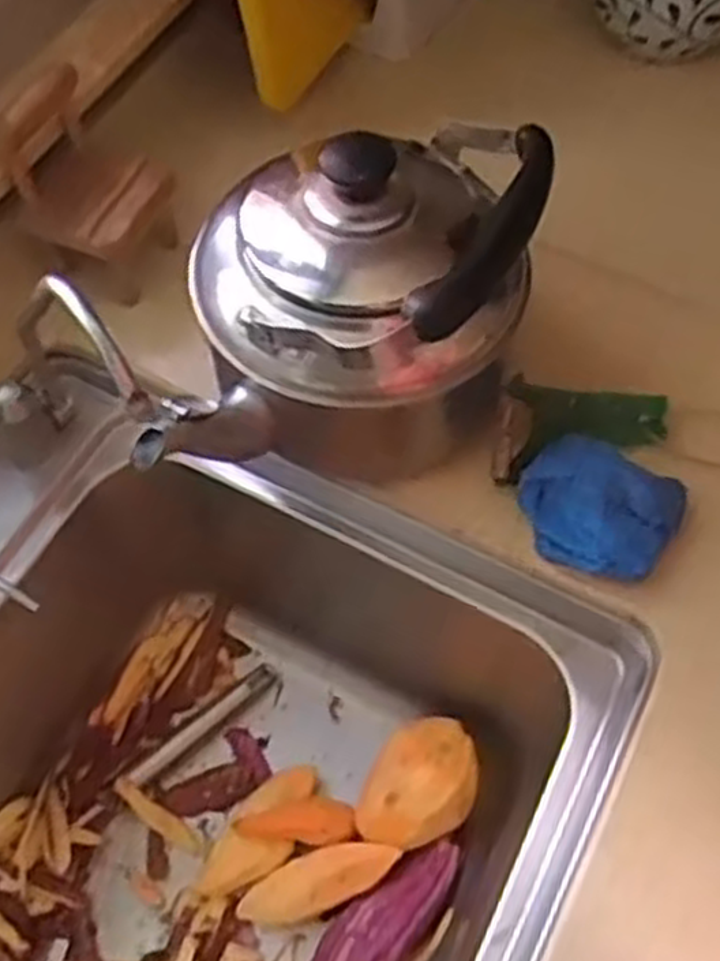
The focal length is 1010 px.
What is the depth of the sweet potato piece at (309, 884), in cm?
66.1
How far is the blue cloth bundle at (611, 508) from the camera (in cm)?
55.3
